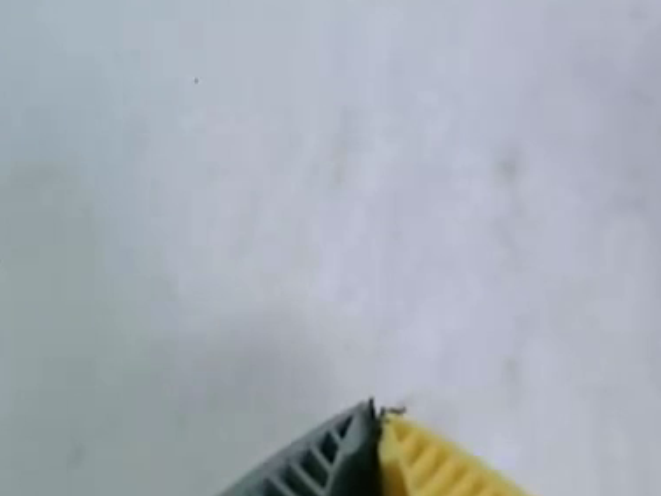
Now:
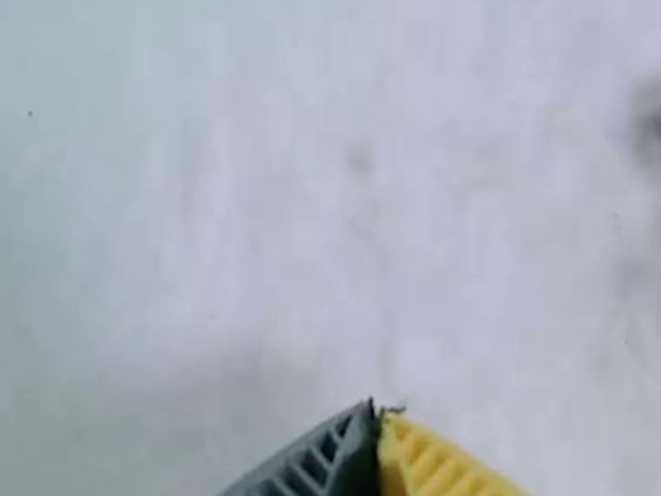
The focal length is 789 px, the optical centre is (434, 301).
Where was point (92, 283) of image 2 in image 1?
[238, 250]
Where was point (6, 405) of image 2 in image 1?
[148, 353]
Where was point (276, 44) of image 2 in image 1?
[435, 45]
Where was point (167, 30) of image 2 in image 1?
[333, 20]
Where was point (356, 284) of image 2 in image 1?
[488, 285]
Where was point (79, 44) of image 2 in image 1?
[250, 24]
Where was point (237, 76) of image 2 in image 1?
[395, 71]
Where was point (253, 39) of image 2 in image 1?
[414, 37]
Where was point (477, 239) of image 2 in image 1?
[612, 257]
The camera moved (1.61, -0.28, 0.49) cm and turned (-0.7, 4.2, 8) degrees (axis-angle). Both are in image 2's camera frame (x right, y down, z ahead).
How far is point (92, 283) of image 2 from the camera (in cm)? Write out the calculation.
Match in image 1: (238, 250)
Lens distortion: small
Without the rotation = (238, 250) rotated by (0.7, -4.2, -8) degrees = (169, 272)
Shift in x = 169 - 92 = 77 px
Pixels from centre = 169 - 434 = -265 px
Depth = (focal length × move right - pixels from centre × move ahead) / shift = (789 × 1.61 - (-265) × 0.49) / 77 = (1270.29 - (-129.85)) / 77 = 1400.14 / 77 = 18.2 cm
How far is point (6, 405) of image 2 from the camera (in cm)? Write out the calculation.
Match in image 1: (148, 353)
Lens distortion: small
Without the rotation = (148, 353) rotated by (0.7, -4.2, -8) degrees = (91, 389)
Shift in x = 91 - 6 = 85 px
Pixels from centre = 91 - 434 = -343 px
Depth = (focal length × move right - pixels from centre × move ahead) / shift = (789 × 1.61 - (-343) × 0.49) / 85 = (1270.29 - (-168.07)) / 85 = 1438.36 / 85 = 16.9 cm
